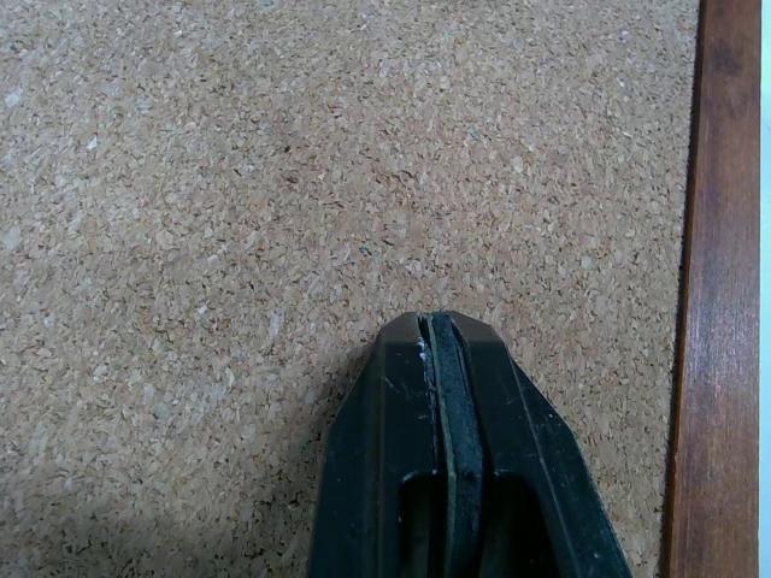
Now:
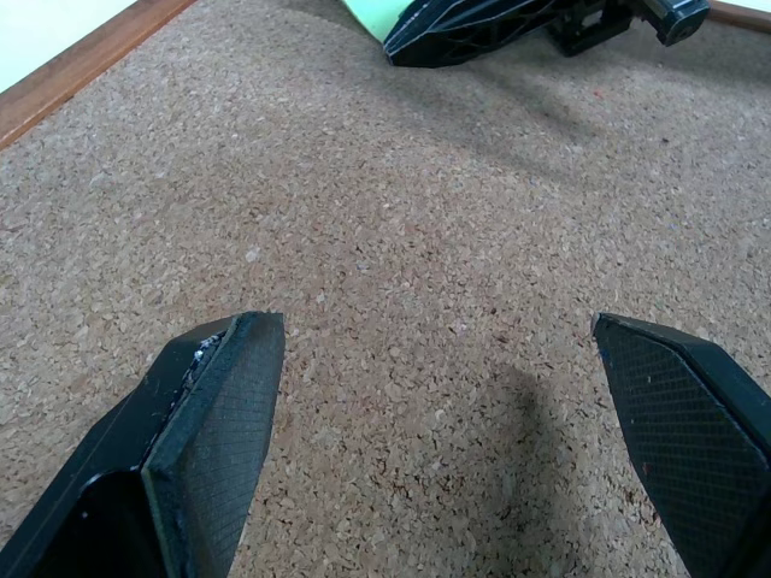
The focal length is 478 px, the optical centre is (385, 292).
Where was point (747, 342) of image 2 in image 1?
[564, 171]
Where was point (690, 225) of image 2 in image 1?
[536, 42]
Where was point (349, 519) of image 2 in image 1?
[109, 364]
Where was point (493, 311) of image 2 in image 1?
[286, 149]
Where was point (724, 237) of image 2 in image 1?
[571, 55]
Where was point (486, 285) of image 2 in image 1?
[282, 121]
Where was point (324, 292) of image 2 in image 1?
[98, 137]
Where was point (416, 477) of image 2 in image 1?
[180, 322]
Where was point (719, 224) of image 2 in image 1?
[570, 39]
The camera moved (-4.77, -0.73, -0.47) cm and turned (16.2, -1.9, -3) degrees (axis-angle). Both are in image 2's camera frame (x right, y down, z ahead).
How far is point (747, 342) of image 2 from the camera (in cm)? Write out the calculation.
Same point in image 1: (564, 171)
Lens distortion: small
Corrected for the turn = (564, 171) rotated by (-16.2, 1.9, 3) degrees = (580, 318)
Parallax in x = 580 − 747 = -167 px
Pixels from centre = 580 − 385 = 195 px
Depth = (focal length × move right − pixels from centre × move ahead) / parallax = (478 × (-4.77) − 195 × (-0.47)) / (-167) = (-2280.06 − (-91.65)) / (-167) = -2188.41 / (-167) = 13.1 cm
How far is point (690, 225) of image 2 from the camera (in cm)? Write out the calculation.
Same point in image 1: (536, 42)
Lens distortion: small
Corrected for the turn = (536, 42) rotated by (-16.2, 1.9, 3) degrees = (547, 201)
Parallax in x = 547 − 690 = -143 px
Pixels from centre = 547 − 385 = 162 px
Depth = (focal length × move right − pixels from centre × move ahead) / parallax = (478 × (-4.77) − 162 × (-0.47)) / (-143) = (-2280.06 − (-76.14)) / (-143) = -2203.92 / (-143) = 15.4 cm
